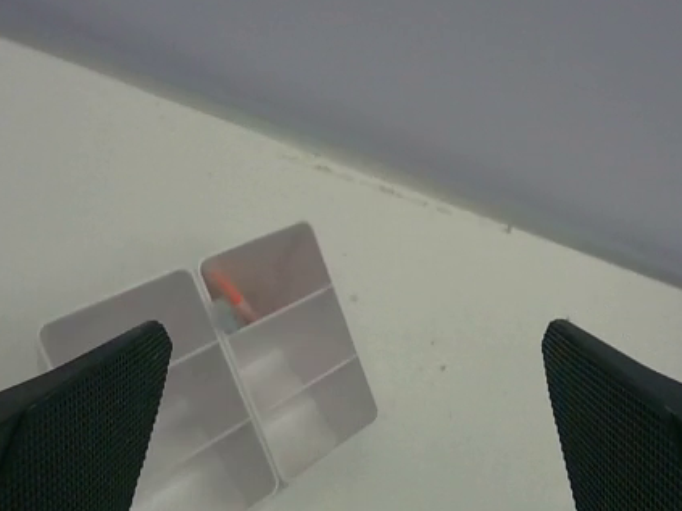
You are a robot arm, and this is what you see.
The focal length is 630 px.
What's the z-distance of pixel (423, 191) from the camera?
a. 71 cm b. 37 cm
a.

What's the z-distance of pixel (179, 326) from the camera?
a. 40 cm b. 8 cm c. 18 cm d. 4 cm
a.

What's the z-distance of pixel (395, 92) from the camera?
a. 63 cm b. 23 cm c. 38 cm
a.

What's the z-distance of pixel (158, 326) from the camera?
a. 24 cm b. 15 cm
b.

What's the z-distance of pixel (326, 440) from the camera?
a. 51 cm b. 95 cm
a.

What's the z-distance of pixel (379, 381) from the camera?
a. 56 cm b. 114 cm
a.

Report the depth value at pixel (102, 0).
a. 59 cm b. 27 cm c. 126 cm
a.

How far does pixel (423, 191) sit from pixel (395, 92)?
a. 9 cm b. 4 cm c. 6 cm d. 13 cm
d.

